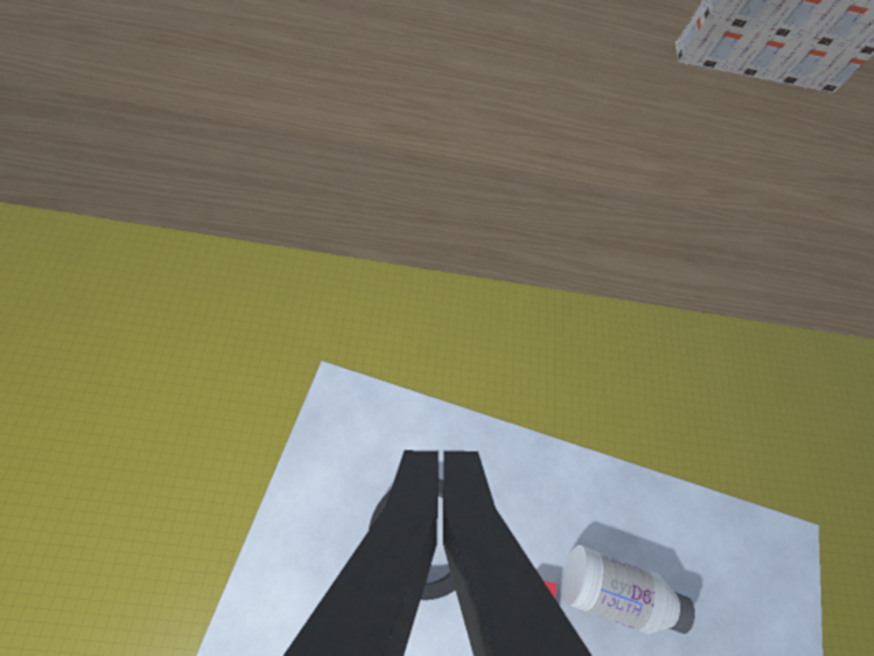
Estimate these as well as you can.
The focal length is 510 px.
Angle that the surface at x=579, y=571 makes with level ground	89°
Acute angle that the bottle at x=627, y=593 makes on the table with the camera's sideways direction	18°
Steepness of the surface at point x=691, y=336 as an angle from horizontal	0°
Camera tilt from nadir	25°
